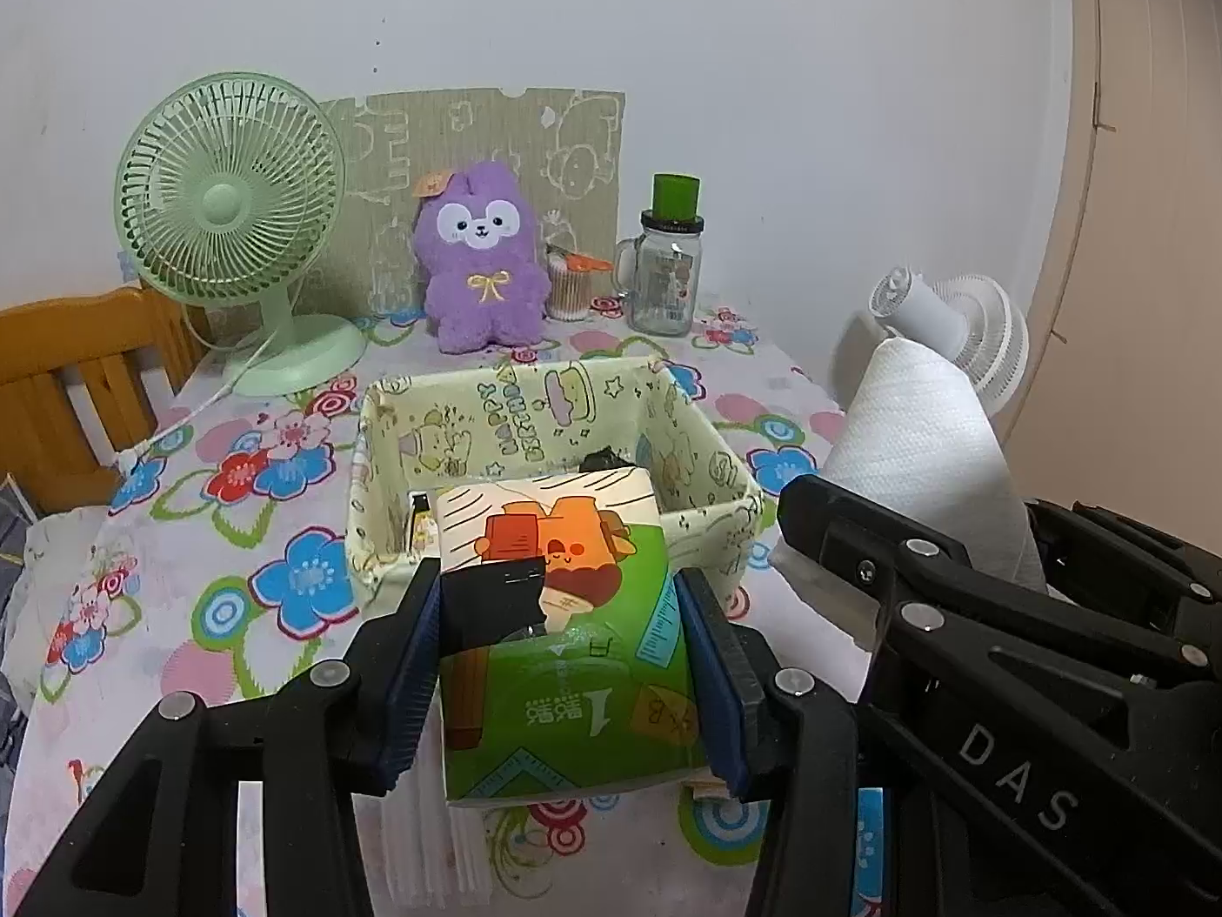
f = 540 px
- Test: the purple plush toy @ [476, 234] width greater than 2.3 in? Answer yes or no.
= Yes
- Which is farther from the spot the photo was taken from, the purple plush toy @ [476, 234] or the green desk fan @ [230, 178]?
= purple plush toy
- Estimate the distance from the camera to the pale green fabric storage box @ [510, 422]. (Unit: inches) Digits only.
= 13.8
